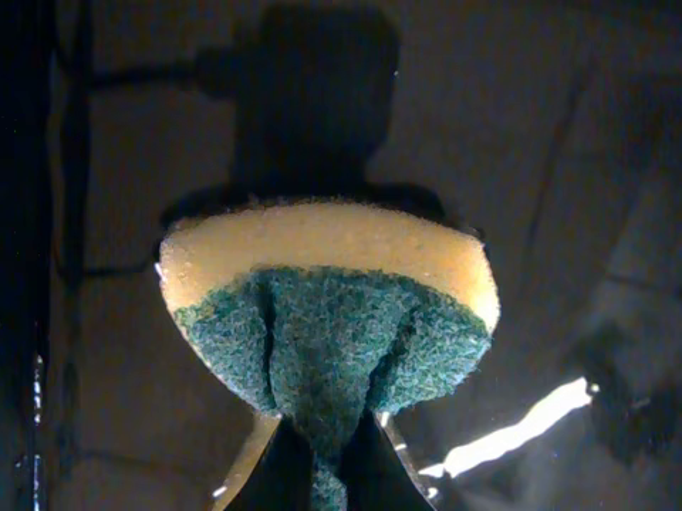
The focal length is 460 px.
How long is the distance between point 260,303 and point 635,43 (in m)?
0.079

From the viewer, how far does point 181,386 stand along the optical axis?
9.8cm

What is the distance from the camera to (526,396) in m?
0.105

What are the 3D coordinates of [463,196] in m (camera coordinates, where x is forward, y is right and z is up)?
(0.088, 0.023, 0.011)

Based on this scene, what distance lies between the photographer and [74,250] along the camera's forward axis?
8.5 centimetres

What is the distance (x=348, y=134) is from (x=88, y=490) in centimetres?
9.8

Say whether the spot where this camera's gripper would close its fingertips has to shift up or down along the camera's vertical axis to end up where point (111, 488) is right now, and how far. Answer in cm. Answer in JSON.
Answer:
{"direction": "down", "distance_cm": 2.0}

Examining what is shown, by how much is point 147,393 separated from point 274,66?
7.1 cm

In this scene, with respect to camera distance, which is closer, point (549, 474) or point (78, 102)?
point (78, 102)

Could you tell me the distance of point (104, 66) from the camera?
75 mm

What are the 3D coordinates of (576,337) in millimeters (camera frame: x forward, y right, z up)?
(101, 51, -18)

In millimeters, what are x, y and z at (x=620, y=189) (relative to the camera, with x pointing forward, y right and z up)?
(89, 54, 13)

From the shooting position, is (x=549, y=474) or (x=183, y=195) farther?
(x=549, y=474)

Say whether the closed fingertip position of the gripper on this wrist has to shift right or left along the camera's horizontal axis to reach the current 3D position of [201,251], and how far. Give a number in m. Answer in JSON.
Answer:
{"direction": "left", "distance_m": 0.022}

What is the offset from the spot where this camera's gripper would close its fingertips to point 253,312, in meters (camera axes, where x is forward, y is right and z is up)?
(-0.014, -0.013, 0.024)

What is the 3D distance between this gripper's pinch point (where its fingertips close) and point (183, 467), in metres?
0.039

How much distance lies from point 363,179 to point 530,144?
0.031 meters

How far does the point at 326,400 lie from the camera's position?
0.264ft

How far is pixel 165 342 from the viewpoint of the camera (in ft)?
0.307

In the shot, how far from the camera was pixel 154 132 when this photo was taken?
79 mm

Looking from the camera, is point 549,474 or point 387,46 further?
point 549,474

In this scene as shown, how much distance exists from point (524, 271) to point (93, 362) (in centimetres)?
9.0

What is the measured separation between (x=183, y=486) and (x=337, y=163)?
0.083m

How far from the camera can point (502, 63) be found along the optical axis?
0.261 feet

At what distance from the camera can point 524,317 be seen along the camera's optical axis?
9.8cm
